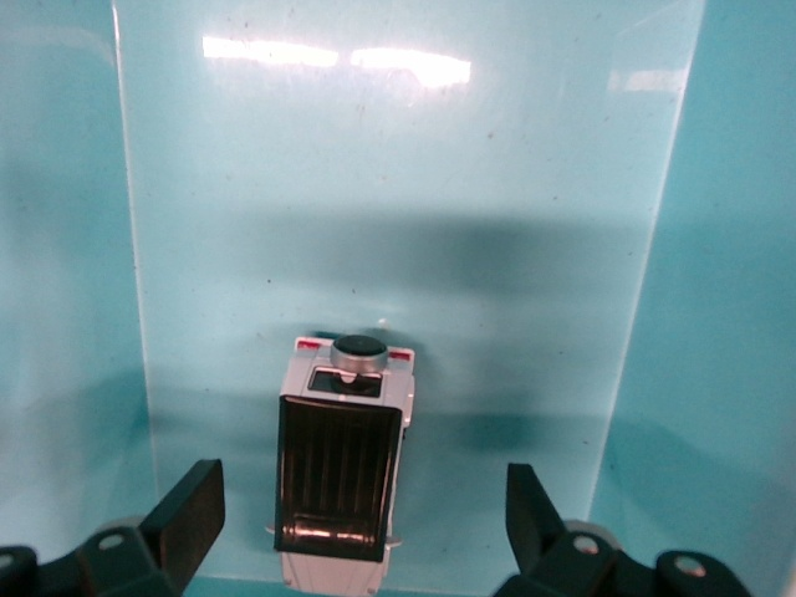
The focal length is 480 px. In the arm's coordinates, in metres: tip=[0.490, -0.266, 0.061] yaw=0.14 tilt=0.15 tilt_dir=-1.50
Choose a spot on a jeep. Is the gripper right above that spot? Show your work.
Jeep: at (342, 462)
Going straight down, the gripper lands at: (370, 461)
Offset right in the picture ≈ -0.010 m
Offset up in the picture ≈ -0.001 m
Picture right, in the arm's axes = (cos(yaw), sin(yaw)) = (cos(0.14), sin(0.14)) = (0.990, 0.140)
Picture up, in the arm's axes = (-sin(yaw), cos(yaw)) = (-0.140, 0.990)
Move = offset right × picture right + offset up × picture up = -0.010 × (0.990, 0.140) + (-0.001) × (-0.140, 0.990) = (-0.010, -0.002) m
New position = tip + move = (0.490, -0.266) + (-0.010, -0.002) = (0.480, -0.268) m
Length of the move = √((-0.010)² + (-0.002)²) = 0.010 m
Lined up (within 0.02 m)? 0.010 < 0.02, so yes
